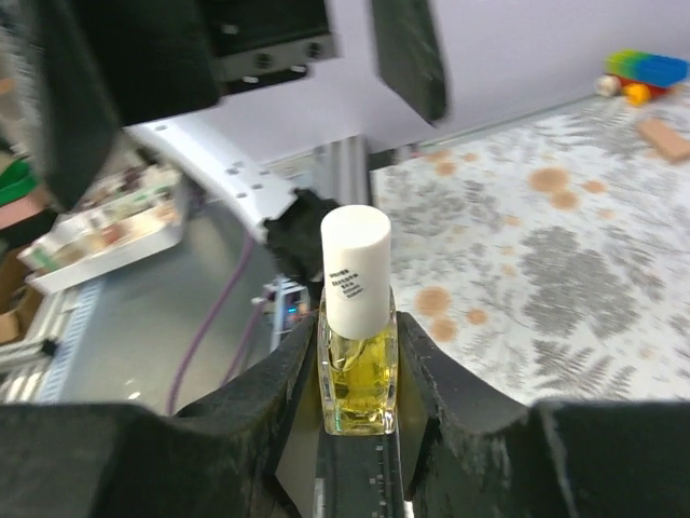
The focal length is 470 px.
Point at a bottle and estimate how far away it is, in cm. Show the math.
Pixel: (358, 331)
Opposite edges: (319, 319), (395, 319)
Size in the image = 395 - 319 = 76 px
True size ≈ 2.0 cm
Depth = focal length × true size / size in the image = 470 × 2.0 / 76 = 12.4 cm
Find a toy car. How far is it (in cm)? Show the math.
Pixel: (644, 75)
Opposite edges: (638, 105), (648, 54)
Size in the image = √((648 - 638)² + (105 - 54)²) = 52 px
True size ≈ 6.3 cm
Depth = focal length × true size / size in the image = 470 × 6.3 / 52 = 56.9 cm
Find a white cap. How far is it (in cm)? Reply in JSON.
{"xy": [355, 223], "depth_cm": 10.1}
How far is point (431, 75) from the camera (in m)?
0.11
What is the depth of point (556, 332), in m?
0.47
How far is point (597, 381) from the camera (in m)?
0.42
